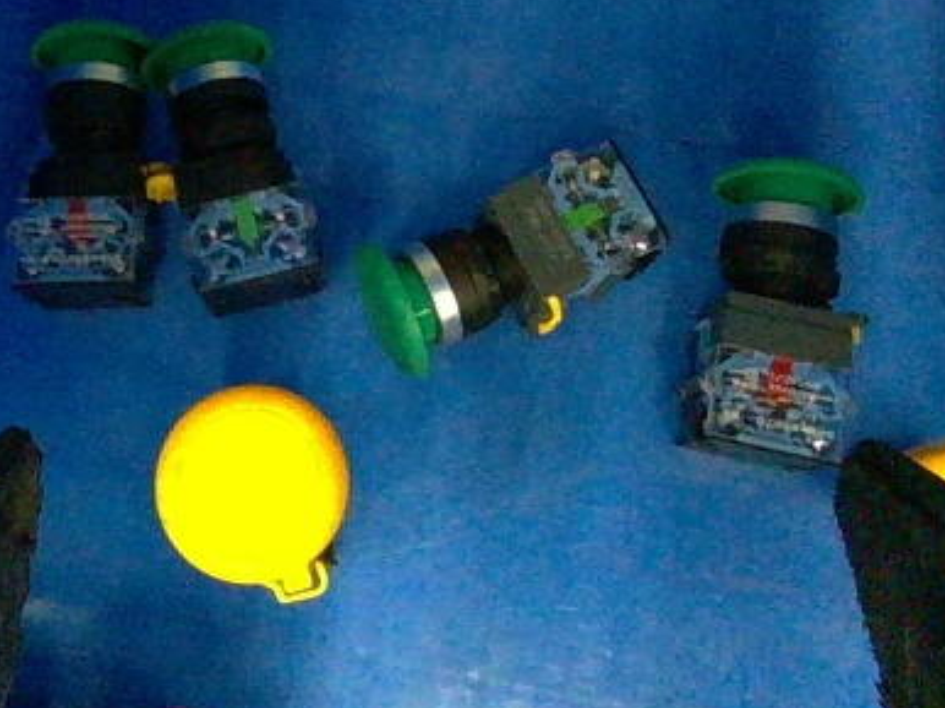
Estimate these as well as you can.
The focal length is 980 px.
### How far away along the pointing direction is the yellow button at (253, 486) from the gripper fingertips?
A: 2.5 inches
B: 7.4 inches
C: 4.3 inches
A: 2.5 inches

### The gripper must shift which way to line up with the yellow button at (253, 486), left or right?
A: left
B: right
A: left

### As viewed from the wrist camera, by how much is the yellow button at (253, 486) above or below the gripper's line?
A: 2.6 inches up
B: 2.6 inches down
B: 2.6 inches down

